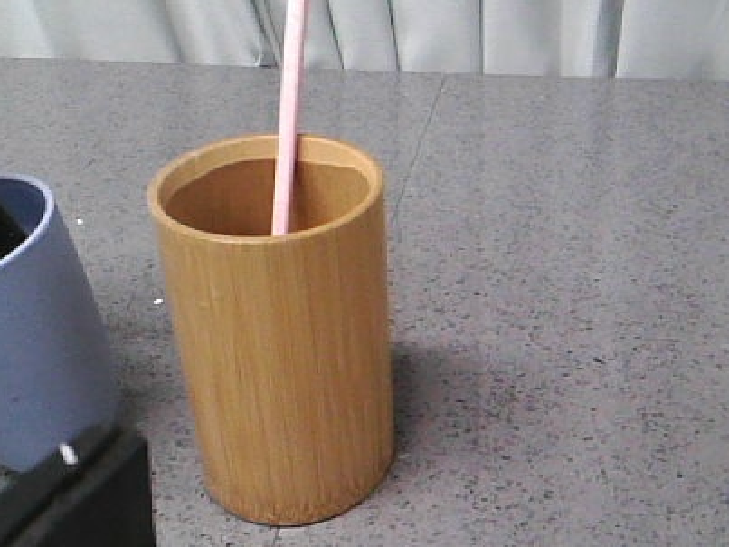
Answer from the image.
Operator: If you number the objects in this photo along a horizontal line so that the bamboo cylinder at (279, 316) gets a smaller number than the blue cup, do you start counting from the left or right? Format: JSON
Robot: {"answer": "right"}
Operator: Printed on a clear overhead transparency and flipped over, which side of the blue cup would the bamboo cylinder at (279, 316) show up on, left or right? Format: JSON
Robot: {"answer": "left"}
